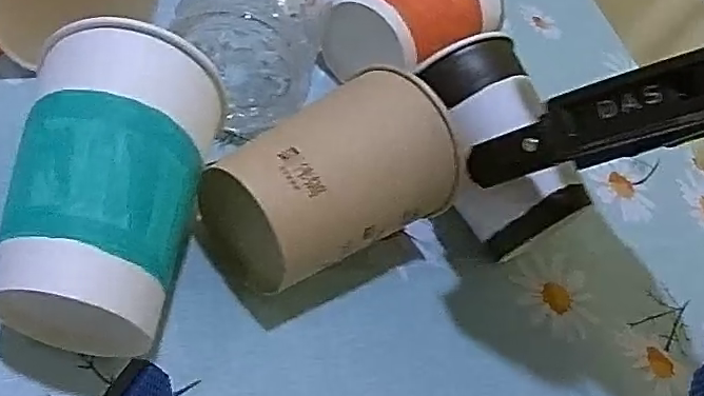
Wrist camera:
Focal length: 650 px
### Filling the blank in 'the teal-banded cup near (124, 120) is to the ___ of the brown paper cup near (370, 158)', which word makes it true, right or left?
A. left
B. right
A. left

### From the camera's own point of view, is the teal-banded cup near (124, 120) toward its left or right?
A. right
B. left
B. left

